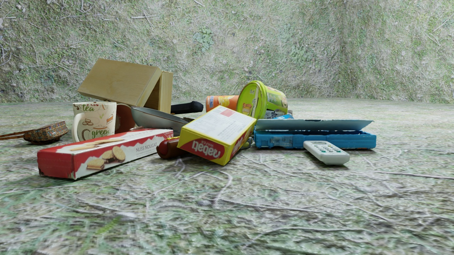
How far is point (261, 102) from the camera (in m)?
0.873
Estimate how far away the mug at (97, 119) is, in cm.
62.8
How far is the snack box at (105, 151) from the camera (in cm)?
58.5
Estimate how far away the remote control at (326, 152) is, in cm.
59.1
